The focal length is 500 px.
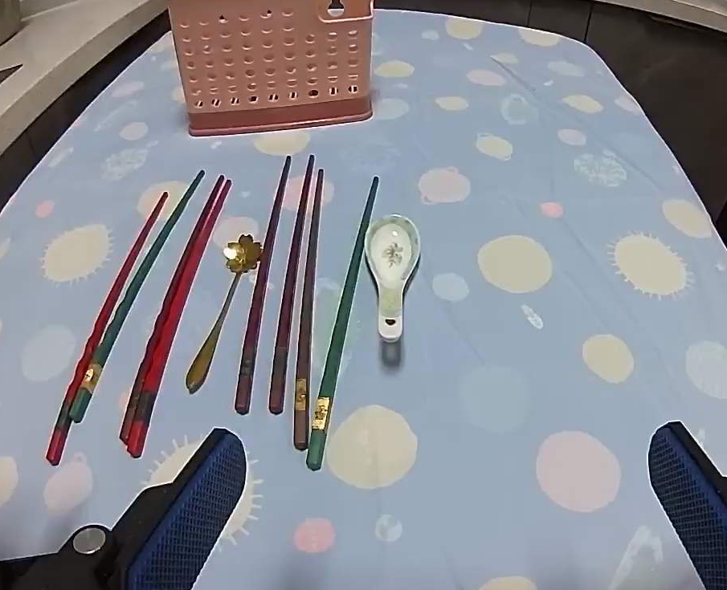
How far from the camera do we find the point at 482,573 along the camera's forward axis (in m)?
0.199

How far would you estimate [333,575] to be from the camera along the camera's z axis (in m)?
0.203

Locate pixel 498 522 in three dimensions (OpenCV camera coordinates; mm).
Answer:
(61, 110, 215)

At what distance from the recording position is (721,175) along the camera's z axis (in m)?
0.991

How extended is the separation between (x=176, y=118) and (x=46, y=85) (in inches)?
9.11

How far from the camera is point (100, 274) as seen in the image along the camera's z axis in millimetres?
341

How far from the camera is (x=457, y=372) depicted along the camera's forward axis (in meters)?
0.275

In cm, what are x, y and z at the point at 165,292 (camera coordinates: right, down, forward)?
(-13.8, -0.2, 32.6)

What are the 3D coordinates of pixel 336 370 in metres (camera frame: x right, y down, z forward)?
(-0.016, 0.042, 0.279)

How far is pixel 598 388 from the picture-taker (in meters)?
0.260

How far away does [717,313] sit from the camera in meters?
0.292

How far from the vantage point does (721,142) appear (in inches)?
36.30

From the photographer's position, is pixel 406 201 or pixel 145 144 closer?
pixel 406 201

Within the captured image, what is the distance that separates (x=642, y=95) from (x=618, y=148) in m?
0.633

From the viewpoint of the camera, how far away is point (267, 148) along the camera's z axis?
0.433m

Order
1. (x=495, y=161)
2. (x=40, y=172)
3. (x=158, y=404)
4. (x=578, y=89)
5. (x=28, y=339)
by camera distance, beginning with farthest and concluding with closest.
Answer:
(x=578, y=89) → (x=40, y=172) → (x=495, y=161) → (x=28, y=339) → (x=158, y=404)

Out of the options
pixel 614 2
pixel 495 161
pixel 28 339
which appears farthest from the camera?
pixel 614 2

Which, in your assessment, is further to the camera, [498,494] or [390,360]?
[390,360]

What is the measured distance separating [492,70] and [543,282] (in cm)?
34.9

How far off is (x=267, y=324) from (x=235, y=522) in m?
0.124

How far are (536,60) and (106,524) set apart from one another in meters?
0.655

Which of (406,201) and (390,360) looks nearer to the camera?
(390,360)

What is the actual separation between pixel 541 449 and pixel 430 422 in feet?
0.198
